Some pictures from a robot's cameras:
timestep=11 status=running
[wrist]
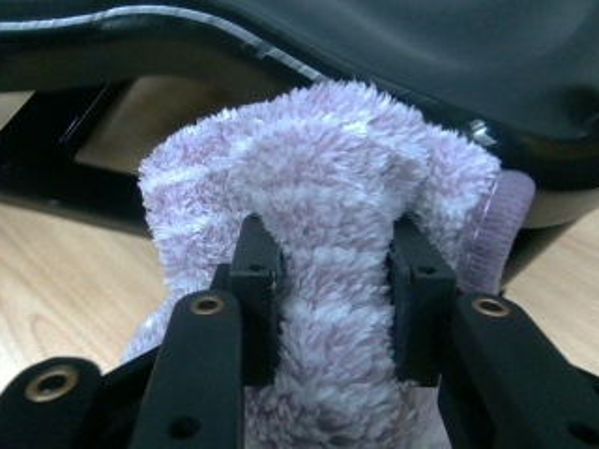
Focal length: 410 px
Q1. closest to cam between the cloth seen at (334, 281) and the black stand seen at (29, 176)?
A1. cloth

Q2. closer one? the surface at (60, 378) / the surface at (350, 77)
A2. surface at (60, 378)

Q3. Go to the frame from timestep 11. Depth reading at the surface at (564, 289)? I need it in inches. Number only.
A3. 7.9

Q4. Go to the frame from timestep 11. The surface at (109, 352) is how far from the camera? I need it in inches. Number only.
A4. 6.6

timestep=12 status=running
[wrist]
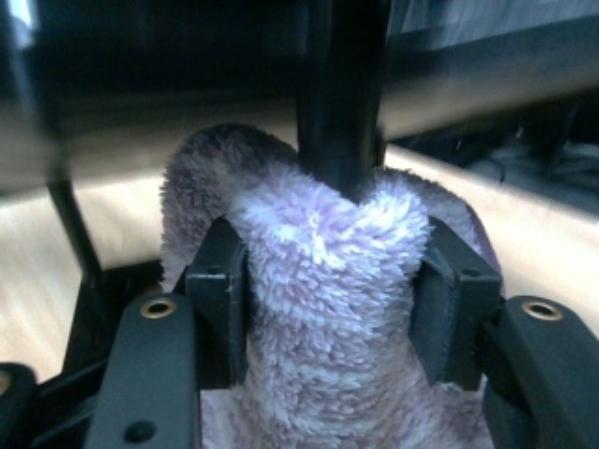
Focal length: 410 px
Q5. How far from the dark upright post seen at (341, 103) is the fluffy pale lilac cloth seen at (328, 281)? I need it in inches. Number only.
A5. 1.4

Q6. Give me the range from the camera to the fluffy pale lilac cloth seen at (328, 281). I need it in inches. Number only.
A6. 3.1

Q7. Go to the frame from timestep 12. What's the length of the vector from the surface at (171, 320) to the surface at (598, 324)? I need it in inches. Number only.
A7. 13.0

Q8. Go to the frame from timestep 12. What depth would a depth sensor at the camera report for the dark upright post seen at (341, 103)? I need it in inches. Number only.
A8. 3.1

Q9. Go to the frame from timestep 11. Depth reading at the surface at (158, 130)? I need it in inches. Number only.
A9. 9.5

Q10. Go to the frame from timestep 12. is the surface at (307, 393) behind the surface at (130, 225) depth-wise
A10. no

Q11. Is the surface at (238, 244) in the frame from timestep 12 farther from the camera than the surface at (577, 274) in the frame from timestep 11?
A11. no

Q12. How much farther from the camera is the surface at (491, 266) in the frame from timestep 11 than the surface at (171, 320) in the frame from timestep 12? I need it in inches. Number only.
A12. 1.2

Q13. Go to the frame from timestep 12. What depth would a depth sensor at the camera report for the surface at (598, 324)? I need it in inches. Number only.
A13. 11.6

